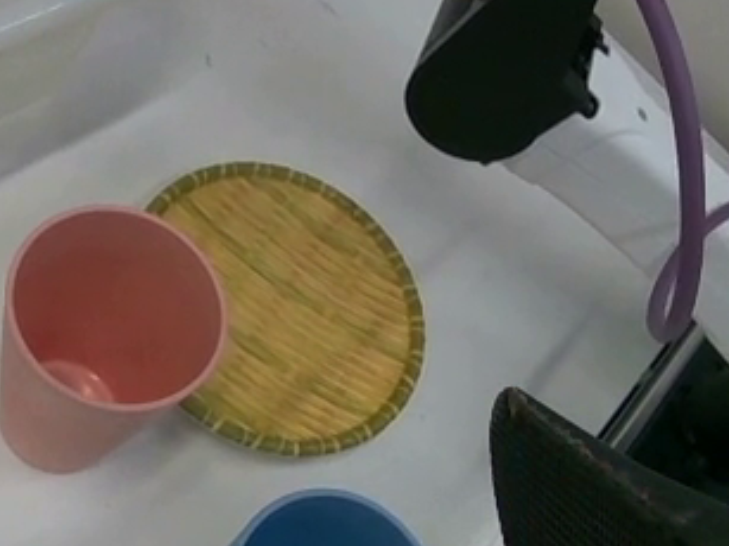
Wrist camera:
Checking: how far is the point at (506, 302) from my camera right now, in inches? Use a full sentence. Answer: In camera coordinates, the point at (506, 302) has a depth of 24.2 inches.
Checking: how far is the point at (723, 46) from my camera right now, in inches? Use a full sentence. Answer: In camera coordinates, the point at (723, 46) has a depth of 31.4 inches.
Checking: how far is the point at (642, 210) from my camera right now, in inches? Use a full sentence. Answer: In camera coordinates, the point at (642, 210) has a depth of 18.1 inches.
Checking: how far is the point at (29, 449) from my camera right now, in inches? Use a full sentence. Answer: In camera coordinates, the point at (29, 449) has a depth of 15.7 inches.
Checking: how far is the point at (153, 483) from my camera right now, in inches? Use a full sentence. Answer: In camera coordinates, the point at (153, 483) has a depth of 17.6 inches.
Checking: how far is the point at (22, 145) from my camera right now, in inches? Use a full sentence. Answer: In camera coordinates, the point at (22, 145) has a depth of 19.8 inches.
